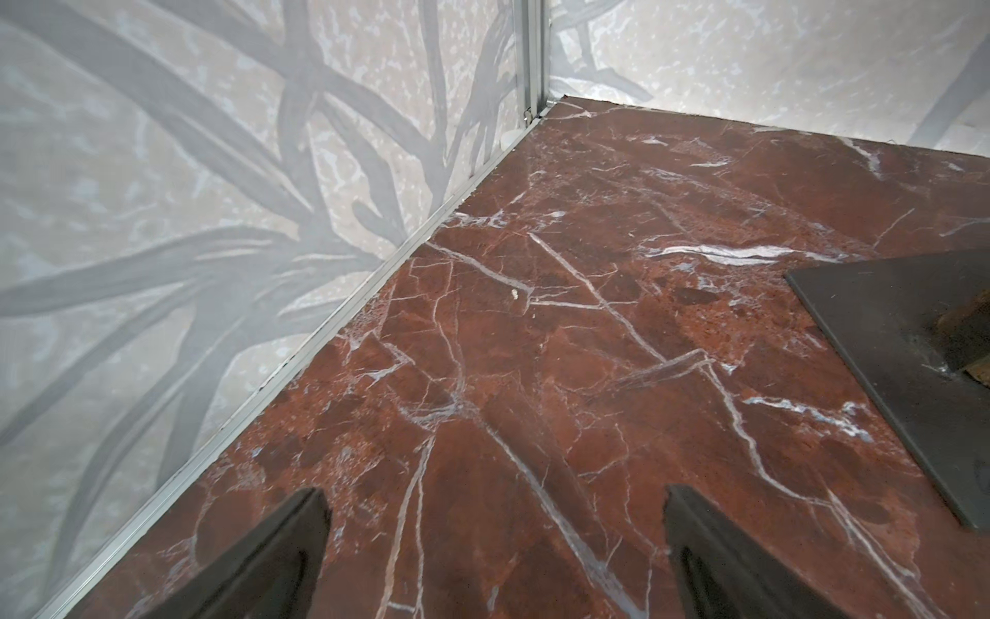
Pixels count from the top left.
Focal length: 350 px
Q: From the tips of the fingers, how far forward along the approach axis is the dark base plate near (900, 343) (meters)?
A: 0.103 meters
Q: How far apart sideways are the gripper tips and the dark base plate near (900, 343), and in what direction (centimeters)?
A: Right: 23.0 centimeters
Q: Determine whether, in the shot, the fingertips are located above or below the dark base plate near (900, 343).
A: Below
